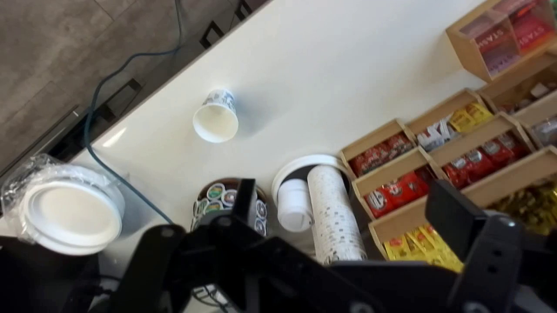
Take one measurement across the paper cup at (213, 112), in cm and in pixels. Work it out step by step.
Physical size ≈ 10.7 cm
Edges: (210, 93), (219, 142)
Size in pixels = √((219 - 210)² + (142 - 93)²) = 50 px
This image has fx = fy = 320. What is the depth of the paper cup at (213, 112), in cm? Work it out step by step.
Depth = focal length · physical size / size in pixels = 320 · 10.7 / 50 = 68.5 cm
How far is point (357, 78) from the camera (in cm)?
70.8
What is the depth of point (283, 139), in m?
0.790
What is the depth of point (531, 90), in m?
0.732
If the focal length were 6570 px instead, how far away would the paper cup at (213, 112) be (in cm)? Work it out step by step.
Depth = focal length · physical size / size in pixels = 6570 · 10.7 / 50 = 1406.0 cm
